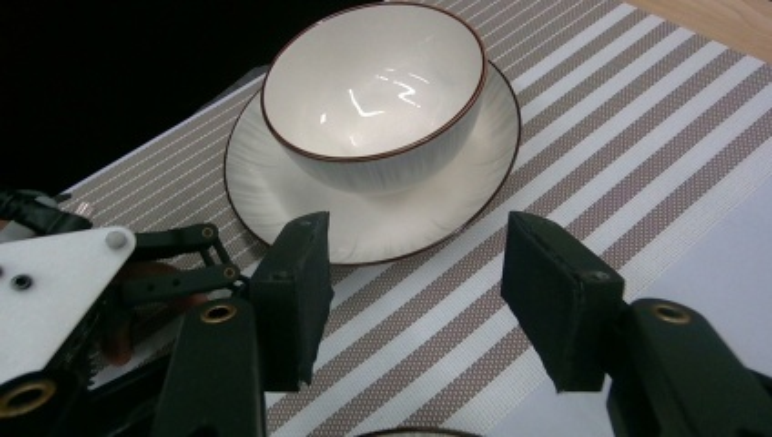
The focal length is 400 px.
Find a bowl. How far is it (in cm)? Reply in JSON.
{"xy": [374, 84], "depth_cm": 23.8}
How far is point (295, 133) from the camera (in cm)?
21.5
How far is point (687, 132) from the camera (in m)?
0.233
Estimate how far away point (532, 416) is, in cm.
17.6
